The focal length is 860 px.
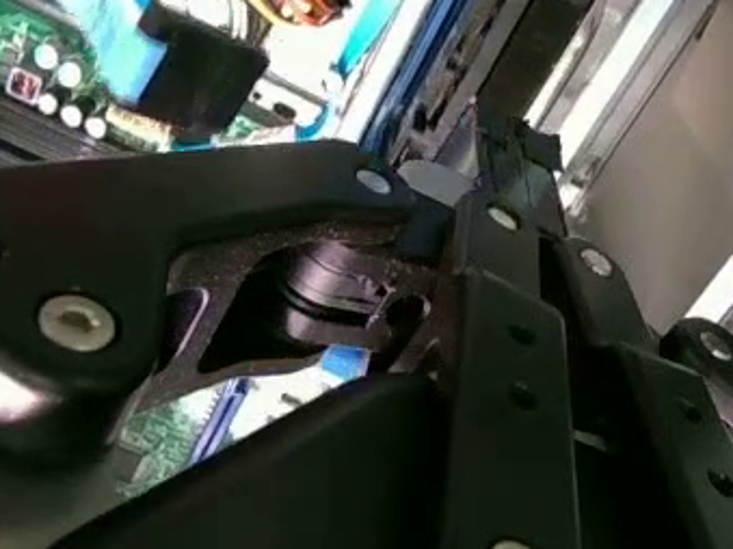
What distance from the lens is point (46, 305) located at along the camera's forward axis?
73 millimetres

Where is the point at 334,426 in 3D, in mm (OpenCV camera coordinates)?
(-3, 14, 80)

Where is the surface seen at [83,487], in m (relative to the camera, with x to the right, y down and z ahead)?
(-0.023, 0.017, 0.074)

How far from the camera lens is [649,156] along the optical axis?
284 millimetres

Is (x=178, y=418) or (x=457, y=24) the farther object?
(x=178, y=418)

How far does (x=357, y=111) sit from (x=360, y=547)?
0.390ft

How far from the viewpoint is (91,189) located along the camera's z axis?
0.088m

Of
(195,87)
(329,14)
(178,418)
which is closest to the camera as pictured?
(195,87)

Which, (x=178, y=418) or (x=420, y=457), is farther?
(x=178, y=418)

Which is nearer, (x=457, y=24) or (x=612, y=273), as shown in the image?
(x=612, y=273)

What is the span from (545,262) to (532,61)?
0.052m

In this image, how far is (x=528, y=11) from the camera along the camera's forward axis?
0.155 m

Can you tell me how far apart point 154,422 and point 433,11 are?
0.285 m

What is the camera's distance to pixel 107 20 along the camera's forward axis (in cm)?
10.8

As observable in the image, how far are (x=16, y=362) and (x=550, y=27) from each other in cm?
11.9

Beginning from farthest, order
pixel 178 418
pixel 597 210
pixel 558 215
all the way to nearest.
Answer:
pixel 178 418, pixel 597 210, pixel 558 215

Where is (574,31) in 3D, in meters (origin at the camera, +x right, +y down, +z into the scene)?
(0.039, -0.046, 0.155)

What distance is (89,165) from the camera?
0.297ft

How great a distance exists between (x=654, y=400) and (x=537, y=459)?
0.023 metres

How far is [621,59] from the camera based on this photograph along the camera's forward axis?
0.156 meters

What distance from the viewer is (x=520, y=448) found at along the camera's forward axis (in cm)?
7.6

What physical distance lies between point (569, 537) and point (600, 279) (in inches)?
2.35

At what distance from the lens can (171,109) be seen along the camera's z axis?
108 millimetres
